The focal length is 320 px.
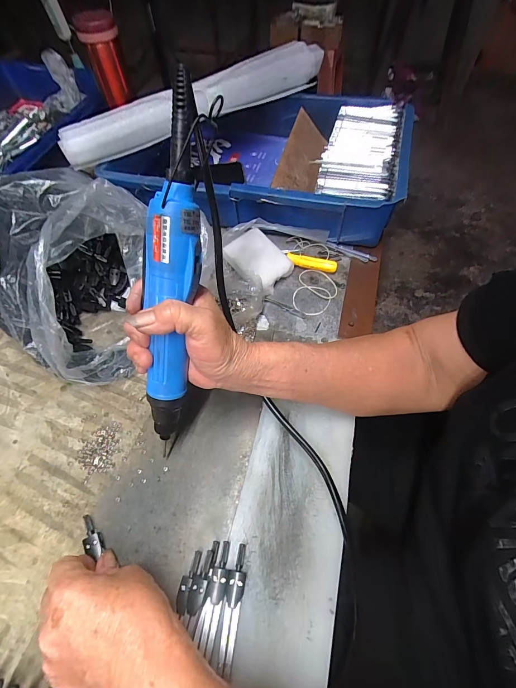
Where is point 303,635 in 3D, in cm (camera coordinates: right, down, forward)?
(3.4, 21.5, 23.8)

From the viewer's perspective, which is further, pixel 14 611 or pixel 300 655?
pixel 14 611

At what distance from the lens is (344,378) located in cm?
28.4

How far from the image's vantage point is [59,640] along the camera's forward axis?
197mm

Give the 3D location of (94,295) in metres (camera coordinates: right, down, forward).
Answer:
(-0.214, -0.063, 0.420)

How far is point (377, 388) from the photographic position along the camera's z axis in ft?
0.934

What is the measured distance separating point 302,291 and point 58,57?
1.828 ft

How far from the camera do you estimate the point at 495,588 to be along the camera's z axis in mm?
197

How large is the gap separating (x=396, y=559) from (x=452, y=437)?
0.182 m

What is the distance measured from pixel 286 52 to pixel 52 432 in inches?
22.79

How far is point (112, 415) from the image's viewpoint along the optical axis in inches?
13.67

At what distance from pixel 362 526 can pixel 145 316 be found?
1.139ft

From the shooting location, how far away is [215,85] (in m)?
0.448

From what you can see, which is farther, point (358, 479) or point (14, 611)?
point (358, 479)

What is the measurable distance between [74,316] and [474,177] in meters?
1.652

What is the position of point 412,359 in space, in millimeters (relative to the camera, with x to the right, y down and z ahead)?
(139, 14, 288)

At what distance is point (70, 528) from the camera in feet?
0.961

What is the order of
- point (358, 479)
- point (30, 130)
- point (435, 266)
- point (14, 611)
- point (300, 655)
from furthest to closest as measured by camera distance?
point (435, 266)
point (30, 130)
point (358, 479)
point (14, 611)
point (300, 655)

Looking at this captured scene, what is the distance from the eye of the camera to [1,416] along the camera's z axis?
1.151ft

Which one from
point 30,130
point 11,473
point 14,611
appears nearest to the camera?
point 14,611

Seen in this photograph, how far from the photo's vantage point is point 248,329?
387mm

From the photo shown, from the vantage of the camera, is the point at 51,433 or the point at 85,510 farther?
the point at 51,433

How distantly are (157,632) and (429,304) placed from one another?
1.176m
